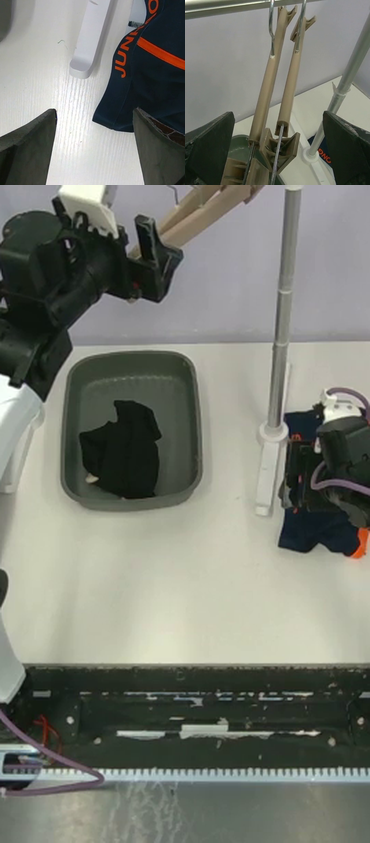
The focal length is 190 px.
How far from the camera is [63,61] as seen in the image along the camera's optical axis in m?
0.283

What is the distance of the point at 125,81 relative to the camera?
249 mm

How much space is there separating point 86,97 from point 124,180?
0.440 ft

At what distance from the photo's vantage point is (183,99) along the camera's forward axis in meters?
0.223

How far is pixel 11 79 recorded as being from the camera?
1.007 ft

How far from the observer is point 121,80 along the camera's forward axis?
0.823 ft

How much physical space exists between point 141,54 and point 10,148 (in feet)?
0.592

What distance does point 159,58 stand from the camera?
211mm

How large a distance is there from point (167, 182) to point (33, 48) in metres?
0.267

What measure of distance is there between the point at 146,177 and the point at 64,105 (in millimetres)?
195

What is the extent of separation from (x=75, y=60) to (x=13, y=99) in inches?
5.11

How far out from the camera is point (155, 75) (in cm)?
22.8

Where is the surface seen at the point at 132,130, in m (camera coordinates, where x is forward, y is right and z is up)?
(0.255, 0.054, -0.050)

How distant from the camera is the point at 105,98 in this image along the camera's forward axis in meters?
0.258

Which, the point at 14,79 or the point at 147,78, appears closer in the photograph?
the point at 147,78

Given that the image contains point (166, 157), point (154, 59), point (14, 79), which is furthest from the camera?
point (14, 79)

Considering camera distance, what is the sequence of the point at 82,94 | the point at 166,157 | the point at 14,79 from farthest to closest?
the point at 14,79
the point at 82,94
the point at 166,157

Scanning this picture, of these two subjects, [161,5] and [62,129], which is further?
[62,129]

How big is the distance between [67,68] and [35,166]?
19.9 cm

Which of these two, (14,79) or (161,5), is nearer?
(161,5)

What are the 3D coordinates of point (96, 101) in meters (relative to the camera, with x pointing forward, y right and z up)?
(0.278, 0.006, -0.012)

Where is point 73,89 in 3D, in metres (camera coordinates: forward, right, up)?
(0.284, -0.028, 0.005)

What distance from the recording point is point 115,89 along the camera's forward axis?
0.255 m
